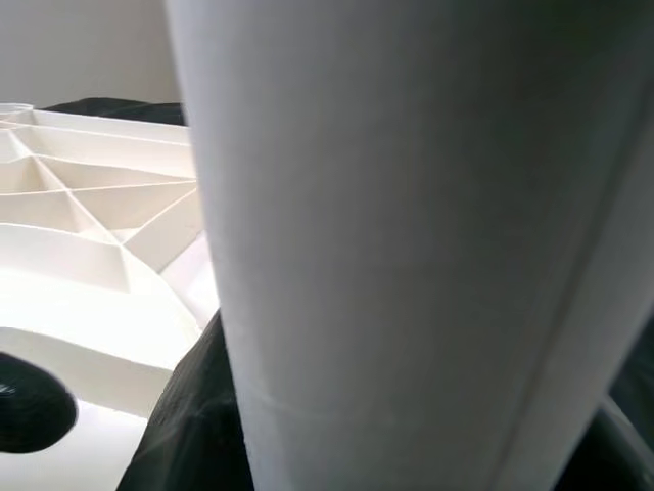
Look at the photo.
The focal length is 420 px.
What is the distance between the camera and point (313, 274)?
4.9 cm.

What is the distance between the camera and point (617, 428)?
6.0 cm.

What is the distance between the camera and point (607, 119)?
4.2 cm.

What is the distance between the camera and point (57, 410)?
9.5 cm.

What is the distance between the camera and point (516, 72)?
3.9 cm.

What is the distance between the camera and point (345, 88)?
4.0 cm.

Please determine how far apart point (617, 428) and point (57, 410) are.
11.1 cm.

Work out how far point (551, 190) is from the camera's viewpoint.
4.3 cm.

